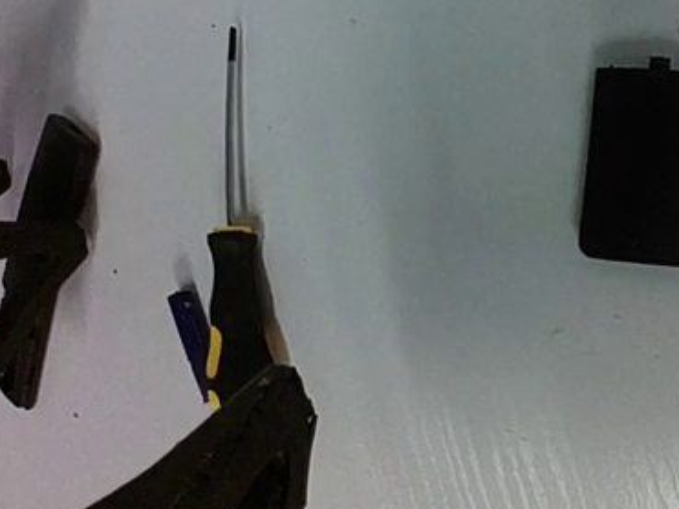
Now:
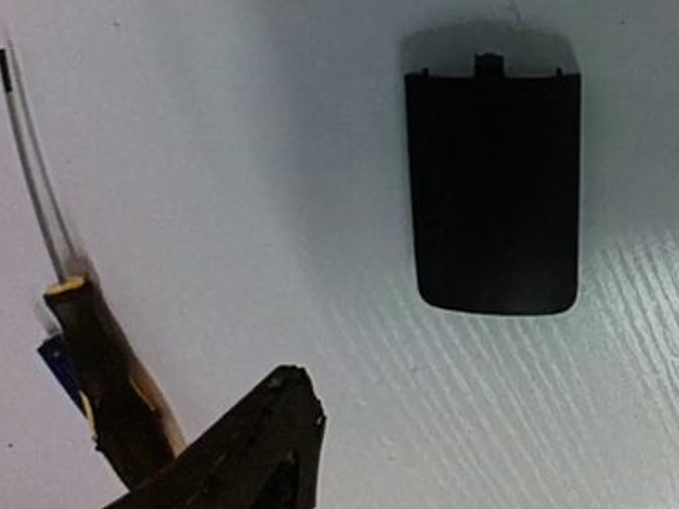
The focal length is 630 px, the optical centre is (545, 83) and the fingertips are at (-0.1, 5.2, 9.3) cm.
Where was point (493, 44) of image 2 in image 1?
[662, 52]
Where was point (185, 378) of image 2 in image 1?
[322, 333]
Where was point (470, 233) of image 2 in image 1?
[630, 190]
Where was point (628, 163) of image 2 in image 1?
out of view
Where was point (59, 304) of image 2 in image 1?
[221, 243]
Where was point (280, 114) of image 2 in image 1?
[488, 94]
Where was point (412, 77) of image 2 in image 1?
[602, 70]
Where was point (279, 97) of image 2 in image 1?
[489, 82]
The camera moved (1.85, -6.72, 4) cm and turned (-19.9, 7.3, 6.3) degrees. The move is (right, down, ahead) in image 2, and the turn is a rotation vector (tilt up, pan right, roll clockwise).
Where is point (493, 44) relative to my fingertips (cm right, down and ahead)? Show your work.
In image 1: (662, 52)
Lens distortion: small
With the camera's turn undone = (662, 52) rotated by (19.9, -7.3, -6.3) degrees = (569, -188)
Parallax in y = -188 - 44 = -232 px
Pixels from centre = -188 - 83 = -271 px
Depth = (focal length * move down - pixels from centre * move ahead) / parallax = (630 * (-6.72) - (-271) * 4) / (-232) = (-4233.6 - (-1084)) / (-232) = -3149.6 / (-232) = 13.6 cm
Right of the camera = (x - centre x) * depth / focal length = (493 - 545) * 13.6 / 630 = -1.1 cm
Down from the camera = (y - centre y) * depth / focal length = (44 - 83) * 13.6 / 630 = -0.8 cm
From the fingertips = (right, down, depth) - fingertips = (-1.1, -0.8, 13.6) - (-0.1, 5.2, 9.3) = (-1.0, -6.0, 4.3) cm
Between the fingers? no
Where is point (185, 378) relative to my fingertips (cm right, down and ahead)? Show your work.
In image 1: (322, 333)
Lens distortion: too large to triangulate
Depth: about 16.2 cm
Right of the camera: about -11.4 cm
Down from the camera: about 9.3 cm
From the fingertips = (right, down, depth) - fingertips = (-11.4, 9.3, 16.2) - (-0.1, 5.2, 9.3) = (-11.3, 4.1, 6.9) cm
Between the fingers? no
